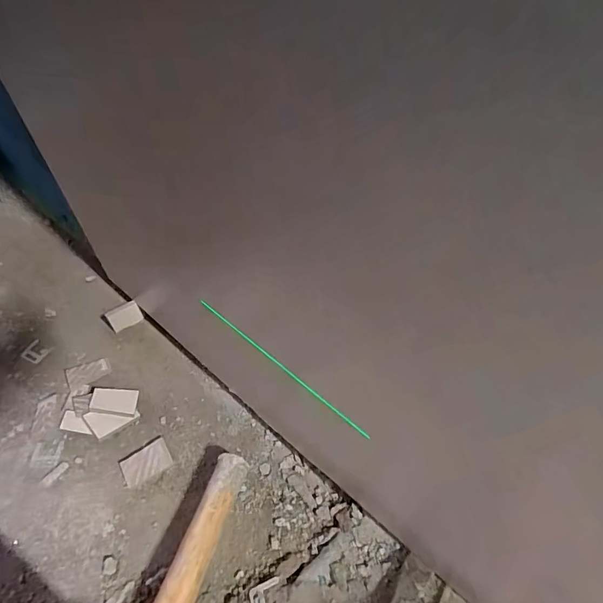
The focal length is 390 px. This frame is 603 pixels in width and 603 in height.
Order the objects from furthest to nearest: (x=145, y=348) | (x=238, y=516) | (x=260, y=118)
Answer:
(x=145, y=348) → (x=238, y=516) → (x=260, y=118)

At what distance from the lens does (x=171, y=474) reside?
0.418 m

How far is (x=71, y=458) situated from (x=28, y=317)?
220 millimetres

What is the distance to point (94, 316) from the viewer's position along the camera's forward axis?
0.543 metres

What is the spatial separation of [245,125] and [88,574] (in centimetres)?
42.0

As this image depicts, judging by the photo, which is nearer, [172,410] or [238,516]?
[238,516]

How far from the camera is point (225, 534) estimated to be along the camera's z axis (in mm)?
383

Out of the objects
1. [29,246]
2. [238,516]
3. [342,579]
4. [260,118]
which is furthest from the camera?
[29,246]

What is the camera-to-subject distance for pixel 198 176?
30.9 cm

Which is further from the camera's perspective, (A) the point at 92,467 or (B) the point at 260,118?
(A) the point at 92,467

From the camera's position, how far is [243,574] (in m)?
0.363

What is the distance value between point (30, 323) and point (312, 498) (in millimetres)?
438

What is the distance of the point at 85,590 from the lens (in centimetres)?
35.6

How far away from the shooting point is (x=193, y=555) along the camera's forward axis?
33.5 centimetres

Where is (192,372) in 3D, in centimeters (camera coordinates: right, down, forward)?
(-13.8, 8.9, 49.0)

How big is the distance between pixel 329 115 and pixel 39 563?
47.5cm

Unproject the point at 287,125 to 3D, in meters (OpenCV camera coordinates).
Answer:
(-0.009, -0.114, 0.250)

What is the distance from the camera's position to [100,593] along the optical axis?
355 millimetres

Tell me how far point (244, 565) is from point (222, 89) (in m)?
0.397

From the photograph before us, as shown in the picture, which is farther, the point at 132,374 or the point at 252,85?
the point at 132,374

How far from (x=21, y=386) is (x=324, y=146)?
46.0 centimetres

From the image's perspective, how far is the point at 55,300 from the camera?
0.556 meters

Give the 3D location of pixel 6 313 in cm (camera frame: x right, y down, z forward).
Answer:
(-41.1, 1.6, 53.8)
